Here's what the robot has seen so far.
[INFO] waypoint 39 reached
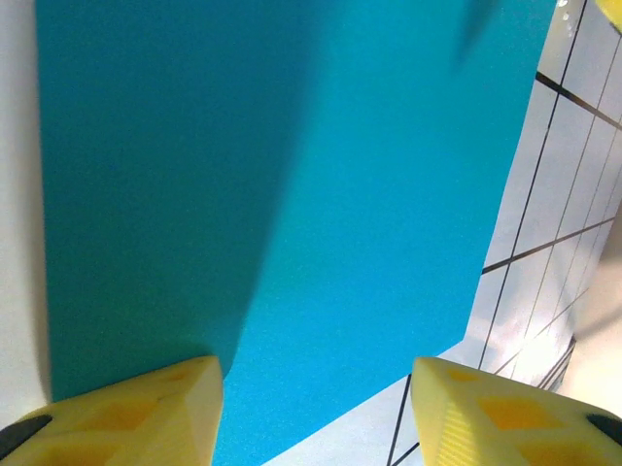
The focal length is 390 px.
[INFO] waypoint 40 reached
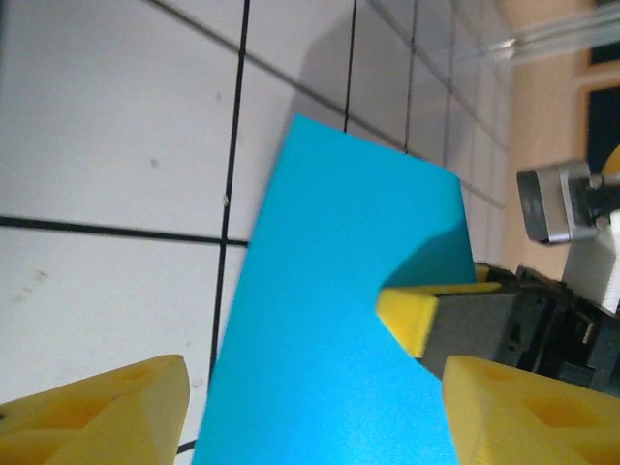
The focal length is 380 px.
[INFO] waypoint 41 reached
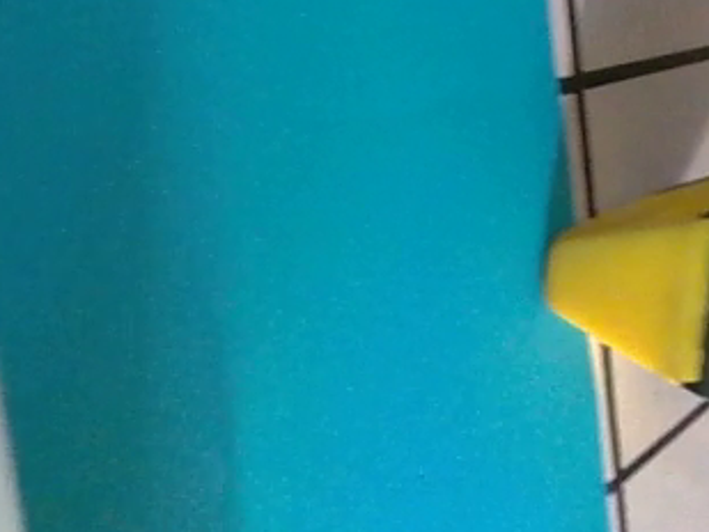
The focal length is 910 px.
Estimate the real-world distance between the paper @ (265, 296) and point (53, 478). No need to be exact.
approximately 4cm
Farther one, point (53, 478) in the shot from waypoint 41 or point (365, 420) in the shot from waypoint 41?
point (365, 420) in the shot from waypoint 41
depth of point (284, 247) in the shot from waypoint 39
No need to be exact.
approximately 10cm
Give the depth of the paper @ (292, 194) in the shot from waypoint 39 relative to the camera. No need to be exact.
approximately 9cm
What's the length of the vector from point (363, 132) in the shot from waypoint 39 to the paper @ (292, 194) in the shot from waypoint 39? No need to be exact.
approximately 3cm
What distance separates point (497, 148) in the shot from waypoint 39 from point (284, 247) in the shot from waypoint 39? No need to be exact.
approximately 12cm
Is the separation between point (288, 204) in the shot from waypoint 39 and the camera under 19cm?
yes
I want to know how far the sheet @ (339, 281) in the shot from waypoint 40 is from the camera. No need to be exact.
approximately 21cm
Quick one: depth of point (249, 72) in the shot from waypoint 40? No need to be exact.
approximately 21cm
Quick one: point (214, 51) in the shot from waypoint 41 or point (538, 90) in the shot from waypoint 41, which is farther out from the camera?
point (538, 90) in the shot from waypoint 41
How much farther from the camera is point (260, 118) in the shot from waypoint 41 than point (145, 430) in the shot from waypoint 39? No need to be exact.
8cm
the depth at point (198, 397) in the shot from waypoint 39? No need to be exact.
approximately 8cm
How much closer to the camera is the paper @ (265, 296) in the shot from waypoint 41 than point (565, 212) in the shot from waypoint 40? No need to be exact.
4cm
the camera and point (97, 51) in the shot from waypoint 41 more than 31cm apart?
no
